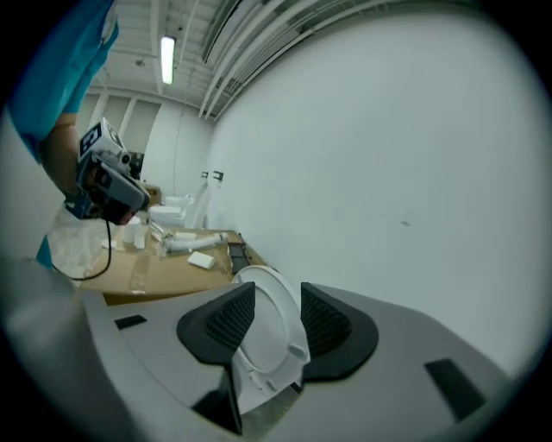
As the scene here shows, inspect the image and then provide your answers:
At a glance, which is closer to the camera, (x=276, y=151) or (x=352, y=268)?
(x=352, y=268)

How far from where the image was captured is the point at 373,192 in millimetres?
352

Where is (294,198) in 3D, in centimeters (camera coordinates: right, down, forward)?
(8.4, -9.8, 60.5)

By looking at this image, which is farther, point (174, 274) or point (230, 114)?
point (230, 114)

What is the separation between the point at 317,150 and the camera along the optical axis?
0.528 metres

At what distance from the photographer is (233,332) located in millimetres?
72

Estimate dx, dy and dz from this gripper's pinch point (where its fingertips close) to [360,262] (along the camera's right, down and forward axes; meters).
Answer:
(0.274, 0.084, 0.253)

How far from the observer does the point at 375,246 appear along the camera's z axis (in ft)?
1.093

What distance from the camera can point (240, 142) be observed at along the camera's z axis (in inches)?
49.42

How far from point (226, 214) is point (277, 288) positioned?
42.92 inches

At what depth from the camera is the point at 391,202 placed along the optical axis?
0.311m

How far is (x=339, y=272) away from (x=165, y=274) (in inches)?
25.45

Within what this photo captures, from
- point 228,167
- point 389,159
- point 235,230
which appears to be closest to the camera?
point 389,159

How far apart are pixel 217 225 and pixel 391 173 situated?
1.521 m

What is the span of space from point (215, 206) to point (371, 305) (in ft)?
5.809

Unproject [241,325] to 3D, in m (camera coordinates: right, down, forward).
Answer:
(-0.027, 0.084, 0.084)

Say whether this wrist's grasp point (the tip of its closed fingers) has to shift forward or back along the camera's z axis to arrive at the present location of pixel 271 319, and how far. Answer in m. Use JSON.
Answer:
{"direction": "forward", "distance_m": 0.193}

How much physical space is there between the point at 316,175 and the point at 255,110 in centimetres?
114.7

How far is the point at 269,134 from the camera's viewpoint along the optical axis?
84.4 cm

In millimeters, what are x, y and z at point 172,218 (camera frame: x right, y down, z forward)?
(-1468, 0, 1542)

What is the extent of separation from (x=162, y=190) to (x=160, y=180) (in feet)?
0.802

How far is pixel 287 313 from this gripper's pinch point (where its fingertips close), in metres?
0.240

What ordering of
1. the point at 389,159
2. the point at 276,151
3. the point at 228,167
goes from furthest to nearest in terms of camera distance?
the point at 228,167 → the point at 276,151 → the point at 389,159

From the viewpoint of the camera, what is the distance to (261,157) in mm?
875

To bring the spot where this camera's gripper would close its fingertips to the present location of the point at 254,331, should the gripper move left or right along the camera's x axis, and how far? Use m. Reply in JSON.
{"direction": "left", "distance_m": 0.062}

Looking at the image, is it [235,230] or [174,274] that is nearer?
[174,274]

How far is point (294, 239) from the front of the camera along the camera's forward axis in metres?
0.577
